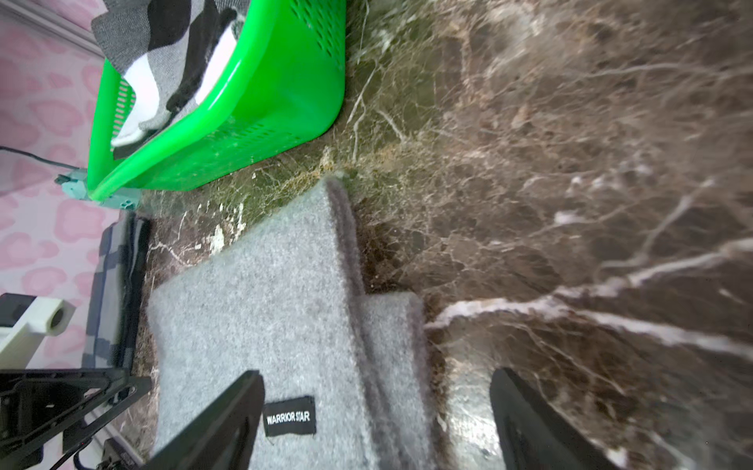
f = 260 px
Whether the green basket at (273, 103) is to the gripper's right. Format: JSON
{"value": false}

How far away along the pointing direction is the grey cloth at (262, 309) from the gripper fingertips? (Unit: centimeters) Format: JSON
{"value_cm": 8.5}

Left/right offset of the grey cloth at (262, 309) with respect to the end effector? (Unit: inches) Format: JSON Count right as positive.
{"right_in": -3.2}

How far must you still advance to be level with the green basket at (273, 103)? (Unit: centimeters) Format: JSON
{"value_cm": 12.4}

